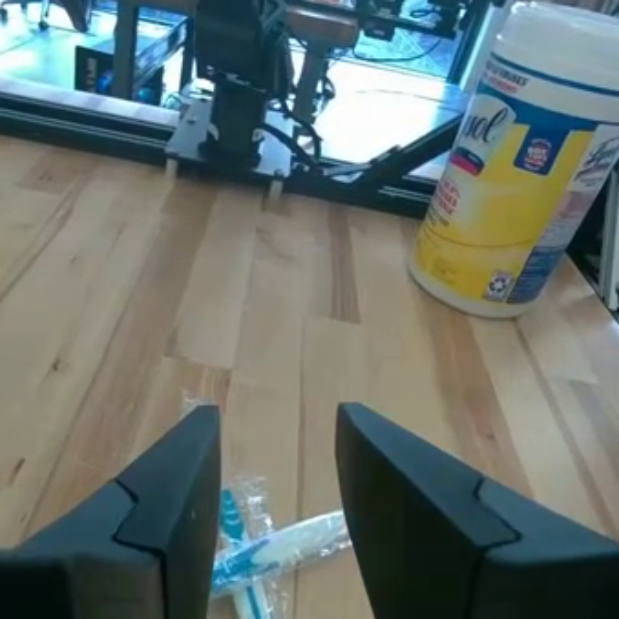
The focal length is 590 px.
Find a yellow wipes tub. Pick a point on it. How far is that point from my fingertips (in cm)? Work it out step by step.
Where the fingertips would meet: at (285, 426), depth ≈ 11.0 cm
Yellow wipes tub: at (577, 62), depth ≈ 35.8 cm
Ahead = object depth − fingertip depth = 35.8 − 11.0 = 24.8 cm
Right of the fingertips ≈ 20.2 cm
Down from the fingertips ≈ -17.8 cm
Total distance = √(ahead² + right² + down²) = √(24.8² + 20.2² + (-17.8)²) = 36.6 cm
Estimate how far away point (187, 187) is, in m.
0.57
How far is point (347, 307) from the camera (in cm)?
44.7
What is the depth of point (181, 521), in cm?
6.5
